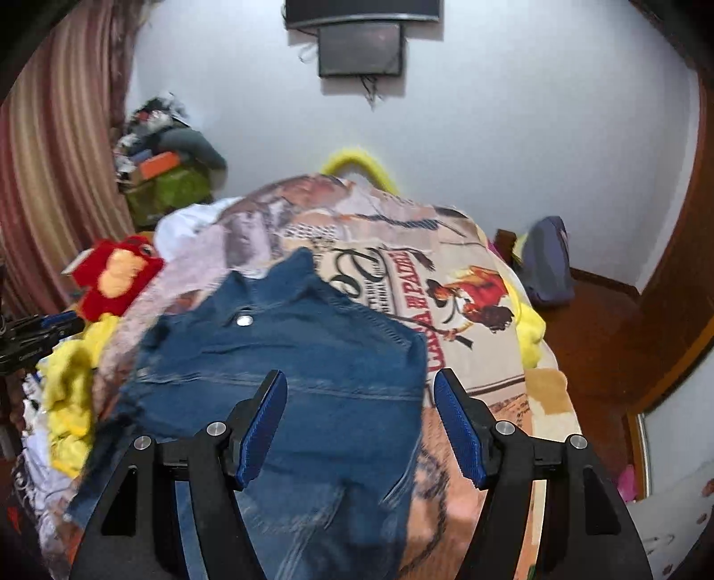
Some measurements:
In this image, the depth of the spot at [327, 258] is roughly 48.6 cm.
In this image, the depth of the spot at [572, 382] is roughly 89.0 cm.
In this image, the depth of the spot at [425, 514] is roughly 22.0 cm.
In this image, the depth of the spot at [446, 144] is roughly 116.6 cm.
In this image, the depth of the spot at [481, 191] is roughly 127.9 cm.
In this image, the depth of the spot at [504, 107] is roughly 93.5 cm.
